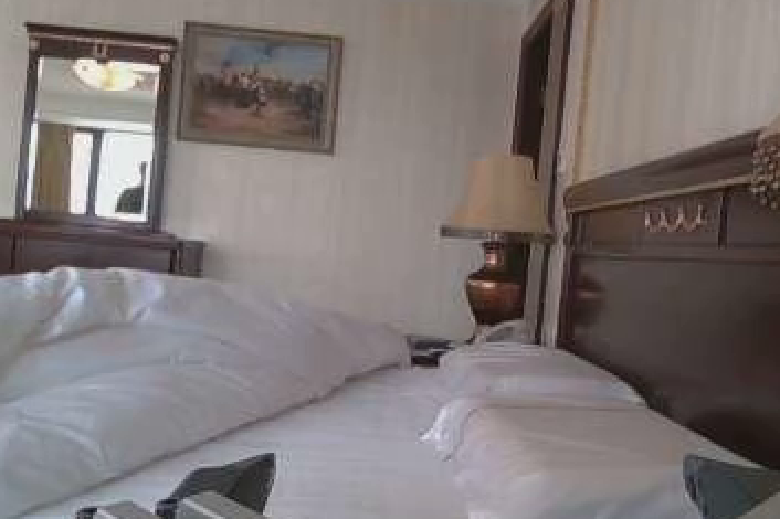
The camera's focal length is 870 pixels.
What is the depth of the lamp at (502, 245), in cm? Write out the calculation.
Physical span ≈ 56.4 cm
Edge pixels: (475, 162), (523, 307)
Apparent span = sqrt((523 - 475)^2 + (307 - 162)^2) = 153 px
Depth = focal length * physical span / apparent span = 870 * 56.4 / 153 = 320.7 cm
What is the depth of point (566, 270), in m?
2.773
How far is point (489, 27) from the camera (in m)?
4.448
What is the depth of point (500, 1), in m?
4.449
